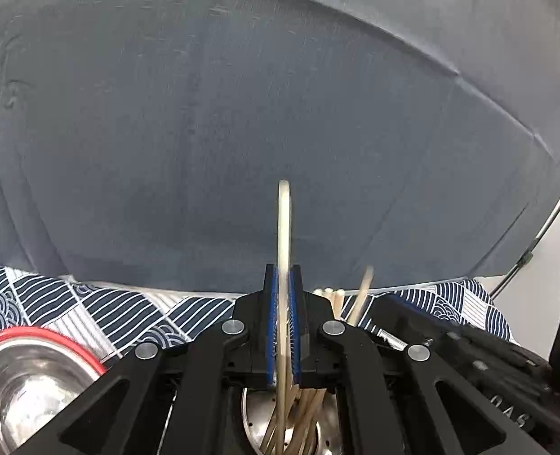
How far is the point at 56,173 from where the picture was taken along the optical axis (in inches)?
6.80

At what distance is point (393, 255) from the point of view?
34.5 cm

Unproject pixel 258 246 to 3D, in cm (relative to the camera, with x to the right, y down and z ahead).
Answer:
(-2.1, 1.9, 27.6)

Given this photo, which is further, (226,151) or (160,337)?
(160,337)

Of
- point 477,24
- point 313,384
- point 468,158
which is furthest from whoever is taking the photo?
point 468,158

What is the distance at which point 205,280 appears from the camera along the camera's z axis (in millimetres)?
300

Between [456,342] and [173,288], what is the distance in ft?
0.942

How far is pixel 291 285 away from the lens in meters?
0.106

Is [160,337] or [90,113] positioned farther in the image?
[160,337]

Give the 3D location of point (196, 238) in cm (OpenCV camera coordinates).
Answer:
(-7.8, 1.1, 25.3)

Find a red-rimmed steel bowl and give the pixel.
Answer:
[25,379]

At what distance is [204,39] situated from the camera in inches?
5.41

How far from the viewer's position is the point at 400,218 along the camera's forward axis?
0.293 meters

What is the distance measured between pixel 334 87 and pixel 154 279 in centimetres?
26.3

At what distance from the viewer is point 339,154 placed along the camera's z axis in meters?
0.218

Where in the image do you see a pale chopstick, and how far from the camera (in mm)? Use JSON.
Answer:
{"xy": [284, 253], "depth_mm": 133}

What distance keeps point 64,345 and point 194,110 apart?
0.221 m

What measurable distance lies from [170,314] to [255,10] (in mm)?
301

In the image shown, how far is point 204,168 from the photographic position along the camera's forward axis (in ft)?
0.668
